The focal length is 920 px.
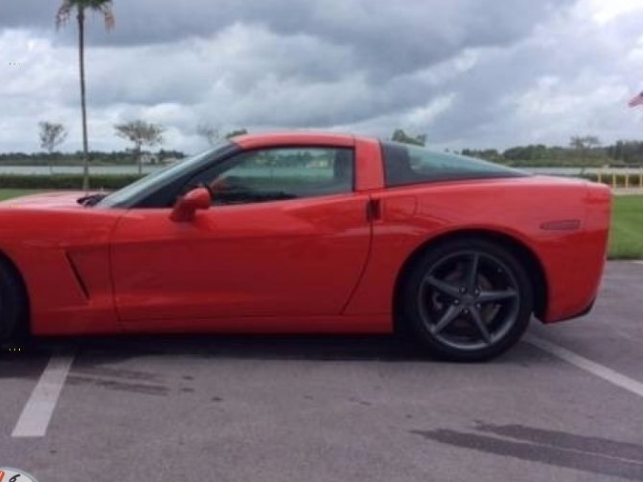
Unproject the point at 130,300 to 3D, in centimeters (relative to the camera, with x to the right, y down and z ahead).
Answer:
(-106, 33, 506)

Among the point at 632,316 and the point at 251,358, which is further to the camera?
the point at 632,316

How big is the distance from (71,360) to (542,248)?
276 cm

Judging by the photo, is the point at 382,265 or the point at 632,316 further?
the point at 632,316

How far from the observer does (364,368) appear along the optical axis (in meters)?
5.17

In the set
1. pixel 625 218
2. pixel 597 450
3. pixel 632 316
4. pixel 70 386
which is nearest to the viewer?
pixel 597 450

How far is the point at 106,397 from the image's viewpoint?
448cm

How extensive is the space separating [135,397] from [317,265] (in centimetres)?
127

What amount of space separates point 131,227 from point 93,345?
3.03 feet

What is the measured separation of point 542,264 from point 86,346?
2.75 metres

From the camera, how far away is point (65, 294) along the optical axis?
5036 mm

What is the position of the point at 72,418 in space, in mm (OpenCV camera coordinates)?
(-1131, 808, 4145)

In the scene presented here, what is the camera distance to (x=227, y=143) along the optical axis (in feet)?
17.9

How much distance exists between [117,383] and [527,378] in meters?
2.20

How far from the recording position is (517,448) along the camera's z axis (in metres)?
3.93

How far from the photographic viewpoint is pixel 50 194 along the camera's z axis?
6395mm

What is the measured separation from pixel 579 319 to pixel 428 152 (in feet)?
6.62

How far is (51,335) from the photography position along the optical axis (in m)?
5.33

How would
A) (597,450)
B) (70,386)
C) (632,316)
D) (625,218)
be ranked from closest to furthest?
(597,450), (70,386), (632,316), (625,218)

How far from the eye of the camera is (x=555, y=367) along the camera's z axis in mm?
5361

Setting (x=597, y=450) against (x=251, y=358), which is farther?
(x=251, y=358)

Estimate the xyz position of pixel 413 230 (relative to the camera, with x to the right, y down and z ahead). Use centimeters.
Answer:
(52, -6, 519)

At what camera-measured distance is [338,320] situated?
524 cm
